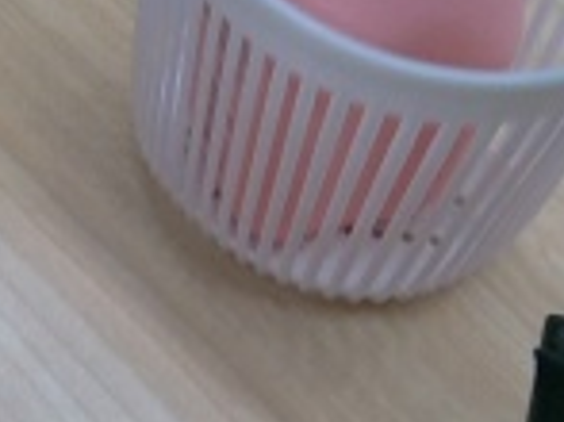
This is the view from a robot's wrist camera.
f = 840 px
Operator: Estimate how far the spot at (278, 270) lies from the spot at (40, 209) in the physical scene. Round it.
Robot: Around 8cm, point to point.
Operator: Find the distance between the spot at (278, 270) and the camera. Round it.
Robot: It's 23cm away.
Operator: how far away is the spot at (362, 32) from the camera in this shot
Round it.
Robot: I'd estimate 19cm.
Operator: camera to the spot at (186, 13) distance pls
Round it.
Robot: The camera is 20cm from the spot at (186, 13).
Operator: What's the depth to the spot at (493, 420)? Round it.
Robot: It's 23cm away.
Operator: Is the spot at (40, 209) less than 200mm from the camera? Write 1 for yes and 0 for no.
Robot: 0
